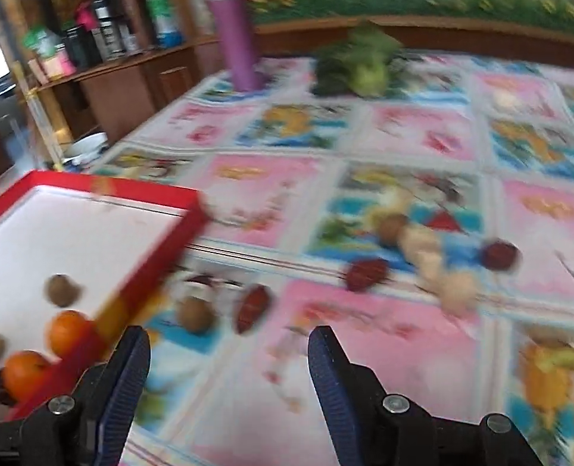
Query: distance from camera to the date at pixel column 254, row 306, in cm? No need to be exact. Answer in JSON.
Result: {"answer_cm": 21}
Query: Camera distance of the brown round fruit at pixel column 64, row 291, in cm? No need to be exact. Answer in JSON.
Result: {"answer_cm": 22}
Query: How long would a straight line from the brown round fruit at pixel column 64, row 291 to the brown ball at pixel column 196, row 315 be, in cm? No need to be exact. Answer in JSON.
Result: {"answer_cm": 11}
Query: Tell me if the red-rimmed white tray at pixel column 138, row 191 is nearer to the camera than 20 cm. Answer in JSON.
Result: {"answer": false}
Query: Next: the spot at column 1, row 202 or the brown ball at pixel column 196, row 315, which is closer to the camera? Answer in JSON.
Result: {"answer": "brown ball at pixel column 196, row 315"}
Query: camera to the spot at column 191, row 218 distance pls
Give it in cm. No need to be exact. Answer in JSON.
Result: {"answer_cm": 27}
